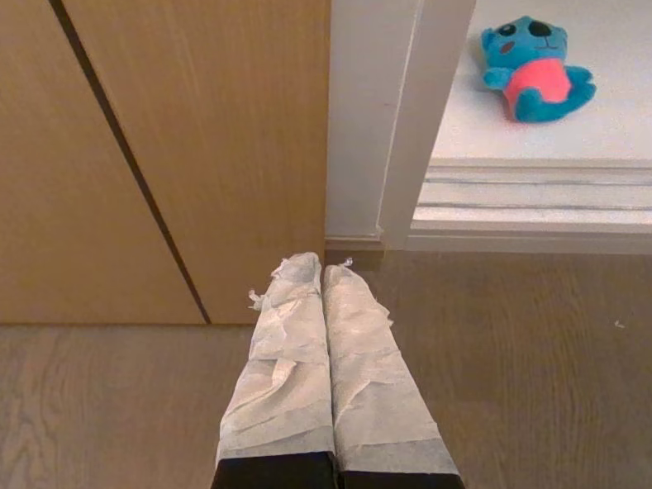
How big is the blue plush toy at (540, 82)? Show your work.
Actual size ≈ 15.2 cm
Edge pixels: (505, 24), (561, 117)
Size in pixels = √((561 - 505)² + (117 - 24)²) = 109 px
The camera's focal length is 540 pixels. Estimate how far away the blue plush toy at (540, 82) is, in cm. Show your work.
Distance from the camera = focal length × actual size / size in pixels = 540 × 15.2 / 109 = 75.3 cm
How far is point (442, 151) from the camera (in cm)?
74.7
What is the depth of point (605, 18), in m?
0.820
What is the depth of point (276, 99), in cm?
35.7
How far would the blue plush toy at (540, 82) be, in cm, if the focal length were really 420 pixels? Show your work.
Distance from the camera = focal length × actual size / size in pixels = 420 × 15.2 / 109 = 58.6 cm
